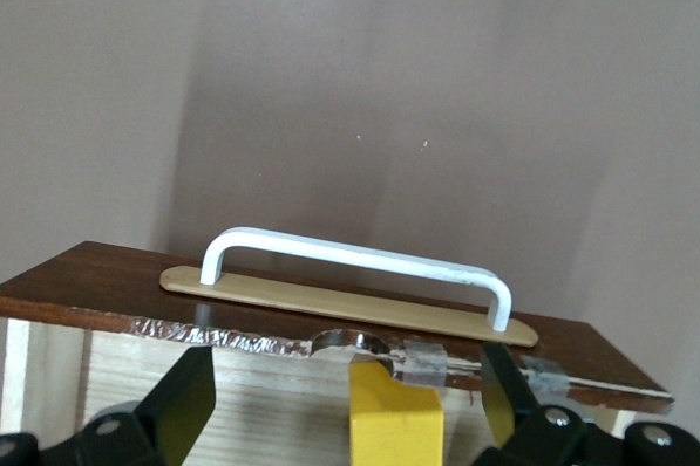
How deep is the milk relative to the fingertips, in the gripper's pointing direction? Not in this picture
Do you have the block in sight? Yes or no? Yes
